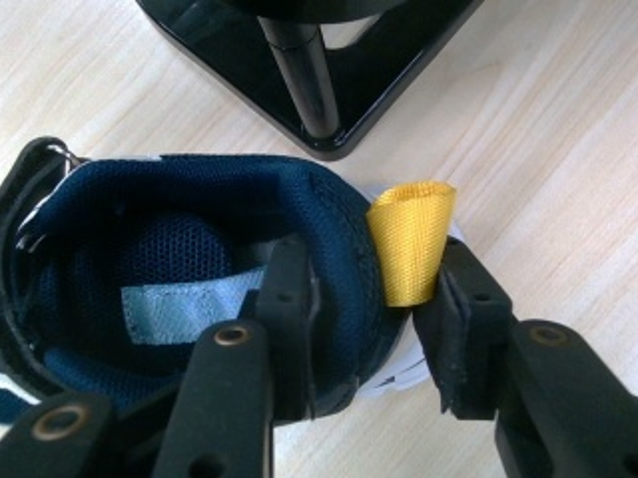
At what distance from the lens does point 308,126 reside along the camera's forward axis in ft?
0.565

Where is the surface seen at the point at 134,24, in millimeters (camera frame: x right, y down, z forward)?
(-92, -108, 217)

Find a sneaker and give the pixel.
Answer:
(162, 289)

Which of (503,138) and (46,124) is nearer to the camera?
(503,138)

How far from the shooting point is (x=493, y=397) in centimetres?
7.8

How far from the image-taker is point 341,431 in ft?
0.568

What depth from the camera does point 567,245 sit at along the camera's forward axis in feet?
0.566

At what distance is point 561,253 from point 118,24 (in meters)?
0.234

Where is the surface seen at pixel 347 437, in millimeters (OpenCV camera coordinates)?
(12, 79, 173)

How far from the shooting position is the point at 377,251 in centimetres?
9.3

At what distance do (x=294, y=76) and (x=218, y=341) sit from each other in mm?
96

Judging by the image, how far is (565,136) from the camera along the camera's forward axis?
0.590 feet

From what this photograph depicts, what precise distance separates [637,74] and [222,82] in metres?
0.181

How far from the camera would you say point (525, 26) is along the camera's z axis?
0.190 m

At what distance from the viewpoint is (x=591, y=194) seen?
0.572 ft

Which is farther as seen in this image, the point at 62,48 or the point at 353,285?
the point at 62,48

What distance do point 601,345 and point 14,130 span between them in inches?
11.14

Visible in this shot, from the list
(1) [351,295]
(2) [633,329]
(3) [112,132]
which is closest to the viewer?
(1) [351,295]
